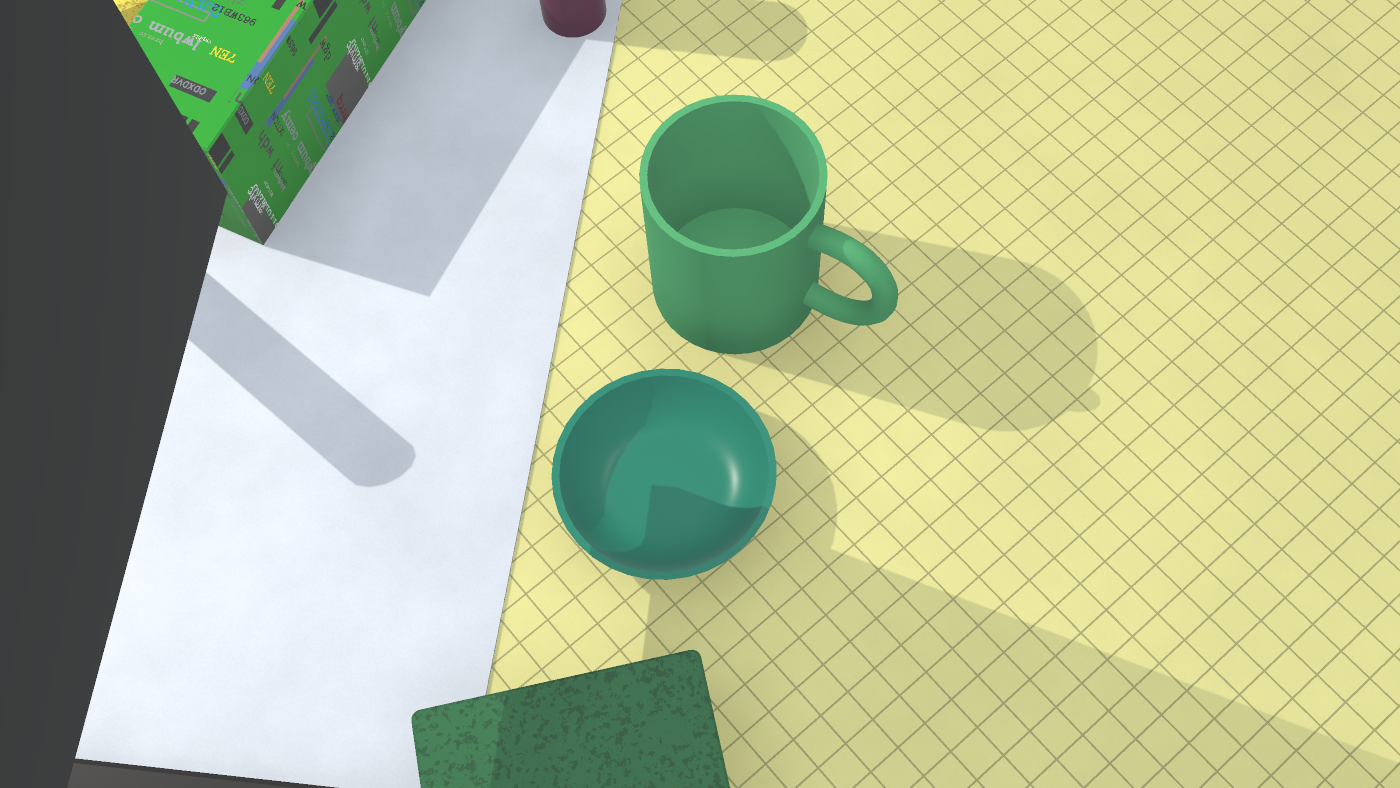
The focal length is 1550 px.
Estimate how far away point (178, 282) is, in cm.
48.6
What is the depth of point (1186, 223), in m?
0.654
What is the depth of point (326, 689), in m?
0.584
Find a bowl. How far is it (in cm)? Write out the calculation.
Location: (664, 474)
Opposite edges: (564, 524), (763, 424)
Size in pixels = sqrt((763 - 564)**2 + (524 - 424)**2) = 223 px
Actual size ~ 8.6 cm
Distance = focal length * actual size / size in pixels = 1550 * 8.6 / 223 = 59.8 cm
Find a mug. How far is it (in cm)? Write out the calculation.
Location: (743, 202)
Opposite edges: (729, 95), (786, 337)
Size in pixels = sqrt((786 - 729)**2 + (337 - 95)**2) = 249 px
Actual size ~ 10.2 cm
Distance = focal length * actual size / size in pixels = 1550 * 10.2 / 249 = 63.5 cm
